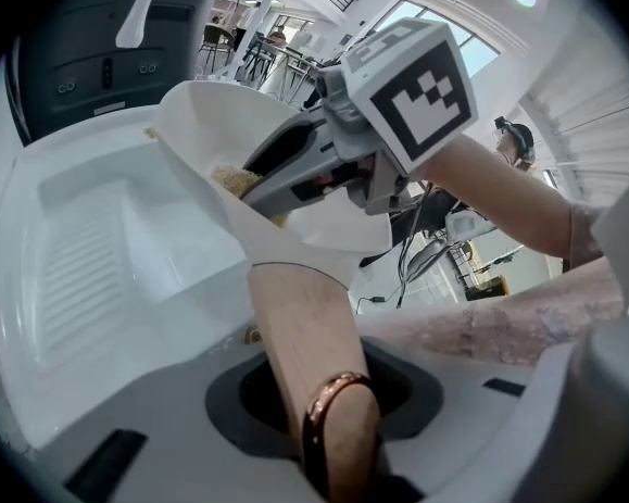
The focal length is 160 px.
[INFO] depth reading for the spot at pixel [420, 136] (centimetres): 7.0
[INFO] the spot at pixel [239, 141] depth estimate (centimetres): 21.2
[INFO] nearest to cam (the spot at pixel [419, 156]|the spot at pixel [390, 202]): spot at pixel [419, 156]
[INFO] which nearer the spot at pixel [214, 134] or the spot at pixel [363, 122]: spot at pixel [363, 122]
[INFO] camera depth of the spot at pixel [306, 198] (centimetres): 12.2
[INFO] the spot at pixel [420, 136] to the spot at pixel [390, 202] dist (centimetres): 9.0
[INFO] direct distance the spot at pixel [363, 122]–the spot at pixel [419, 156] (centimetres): 4.0
